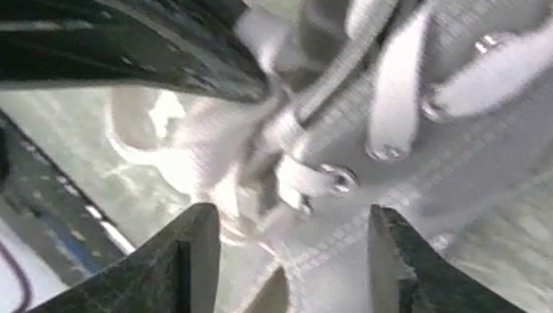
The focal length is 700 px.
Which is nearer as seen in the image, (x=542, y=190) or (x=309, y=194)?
(x=309, y=194)

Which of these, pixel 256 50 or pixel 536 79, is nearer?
pixel 536 79

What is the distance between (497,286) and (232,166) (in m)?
0.110

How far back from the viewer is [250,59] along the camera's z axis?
146 mm

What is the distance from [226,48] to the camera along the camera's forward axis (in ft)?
0.463

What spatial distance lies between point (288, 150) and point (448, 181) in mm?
35

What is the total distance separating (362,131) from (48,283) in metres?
0.457

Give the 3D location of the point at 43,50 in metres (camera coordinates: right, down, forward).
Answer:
(-0.050, -0.023, 0.154)

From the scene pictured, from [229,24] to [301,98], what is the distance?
0.022 m

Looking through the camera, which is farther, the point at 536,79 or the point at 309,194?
the point at 309,194

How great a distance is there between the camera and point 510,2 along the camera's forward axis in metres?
0.113

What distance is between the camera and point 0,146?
1.536 feet

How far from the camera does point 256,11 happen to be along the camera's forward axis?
0.146 metres

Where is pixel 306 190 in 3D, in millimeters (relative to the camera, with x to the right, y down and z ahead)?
(7, 8, 155)

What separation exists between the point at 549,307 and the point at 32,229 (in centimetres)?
38.8

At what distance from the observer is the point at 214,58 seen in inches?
5.54

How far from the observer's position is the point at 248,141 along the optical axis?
157mm

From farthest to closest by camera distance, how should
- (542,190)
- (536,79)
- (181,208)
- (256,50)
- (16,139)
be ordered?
(16,139)
(181,208)
(542,190)
(256,50)
(536,79)

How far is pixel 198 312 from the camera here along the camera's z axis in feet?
0.416

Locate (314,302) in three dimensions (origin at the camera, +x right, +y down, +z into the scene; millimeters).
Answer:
(10, 39, 185)

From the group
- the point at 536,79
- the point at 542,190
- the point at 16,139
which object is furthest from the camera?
the point at 16,139

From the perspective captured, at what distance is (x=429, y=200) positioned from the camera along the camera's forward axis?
0.151m

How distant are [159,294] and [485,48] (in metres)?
0.069
